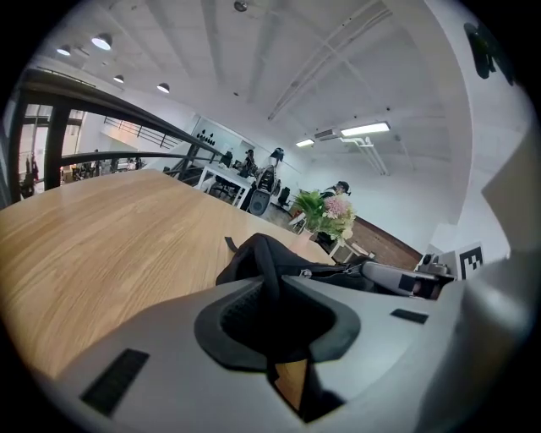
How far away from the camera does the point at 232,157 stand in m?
3.300

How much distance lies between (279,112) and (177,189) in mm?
4797

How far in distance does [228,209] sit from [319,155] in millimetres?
5434

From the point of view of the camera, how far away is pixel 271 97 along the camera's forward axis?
3.293m

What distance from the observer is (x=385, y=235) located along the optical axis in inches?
84.18

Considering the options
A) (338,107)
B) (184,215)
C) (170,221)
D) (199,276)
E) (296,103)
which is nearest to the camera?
(199,276)

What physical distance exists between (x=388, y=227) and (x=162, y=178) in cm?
345.1

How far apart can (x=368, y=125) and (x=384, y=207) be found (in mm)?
1787

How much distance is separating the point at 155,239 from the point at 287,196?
5519 millimetres

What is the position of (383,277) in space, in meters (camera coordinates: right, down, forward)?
(0.141, 0.080, 0.120)

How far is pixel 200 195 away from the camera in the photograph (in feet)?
1.859

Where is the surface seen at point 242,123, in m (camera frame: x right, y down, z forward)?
(-1.223, -3.804, 4.618)

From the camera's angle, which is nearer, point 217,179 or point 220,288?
point 220,288

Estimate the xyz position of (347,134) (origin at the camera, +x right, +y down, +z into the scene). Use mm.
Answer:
(1699, -1816, 2344)

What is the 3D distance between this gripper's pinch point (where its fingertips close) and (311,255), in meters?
0.583

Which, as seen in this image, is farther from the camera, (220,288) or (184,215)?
(184,215)

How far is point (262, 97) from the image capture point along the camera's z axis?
11.466 feet

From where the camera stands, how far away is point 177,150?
3.290 m

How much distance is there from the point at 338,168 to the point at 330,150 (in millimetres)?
761

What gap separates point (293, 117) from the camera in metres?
3.802

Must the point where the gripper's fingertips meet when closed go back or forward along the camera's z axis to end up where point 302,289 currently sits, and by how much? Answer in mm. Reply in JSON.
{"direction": "back", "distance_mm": 31}

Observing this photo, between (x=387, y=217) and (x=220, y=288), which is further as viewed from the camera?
(x=387, y=217)

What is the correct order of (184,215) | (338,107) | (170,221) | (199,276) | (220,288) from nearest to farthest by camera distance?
(220,288), (199,276), (170,221), (184,215), (338,107)

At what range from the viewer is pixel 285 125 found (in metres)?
4.621

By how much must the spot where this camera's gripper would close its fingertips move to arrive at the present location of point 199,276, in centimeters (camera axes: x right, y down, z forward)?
(-14.4, 6.6, 10.1)

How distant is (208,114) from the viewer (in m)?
4.171

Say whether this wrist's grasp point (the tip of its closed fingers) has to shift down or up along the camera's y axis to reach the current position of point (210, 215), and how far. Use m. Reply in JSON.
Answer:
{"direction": "up", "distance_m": 0.051}
